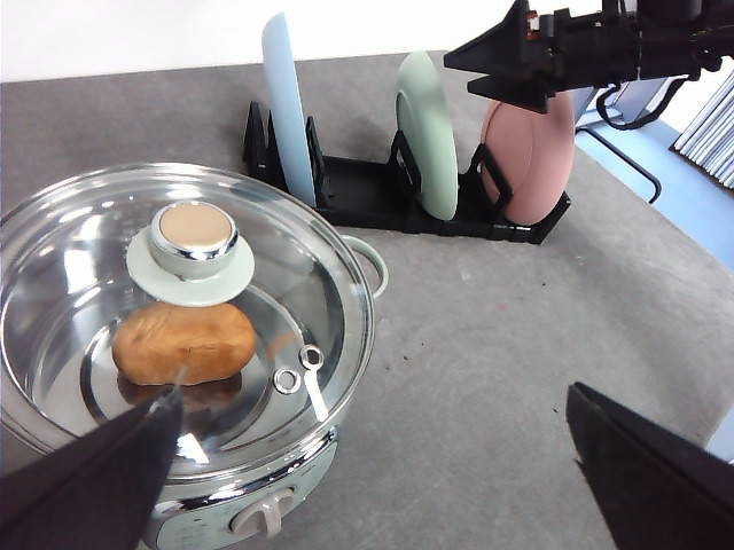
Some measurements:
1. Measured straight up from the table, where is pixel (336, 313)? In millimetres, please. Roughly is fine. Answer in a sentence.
It's 116 mm up.
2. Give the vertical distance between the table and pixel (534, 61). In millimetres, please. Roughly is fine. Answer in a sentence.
Its height is 258 mm.
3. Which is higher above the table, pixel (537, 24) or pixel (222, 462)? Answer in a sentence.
Pixel (537, 24) is higher.
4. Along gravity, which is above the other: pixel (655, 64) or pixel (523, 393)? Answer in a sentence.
Pixel (655, 64) is higher.
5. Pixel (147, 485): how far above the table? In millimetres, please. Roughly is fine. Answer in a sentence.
Its height is 313 mm.
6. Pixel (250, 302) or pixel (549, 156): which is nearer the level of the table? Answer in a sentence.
It's pixel (250, 302).
